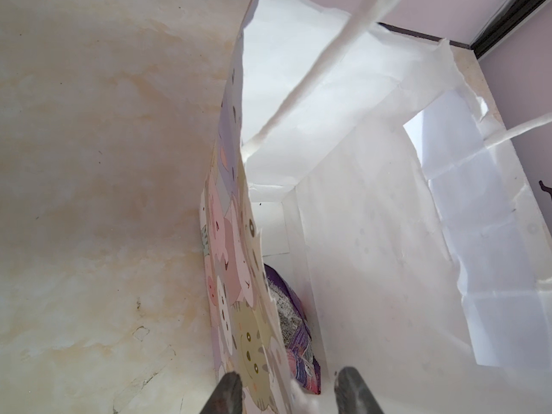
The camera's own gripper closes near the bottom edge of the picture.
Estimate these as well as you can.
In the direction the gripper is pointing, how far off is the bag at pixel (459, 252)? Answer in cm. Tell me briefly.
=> 8.4 cm.
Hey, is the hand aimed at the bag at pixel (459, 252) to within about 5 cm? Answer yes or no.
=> No.
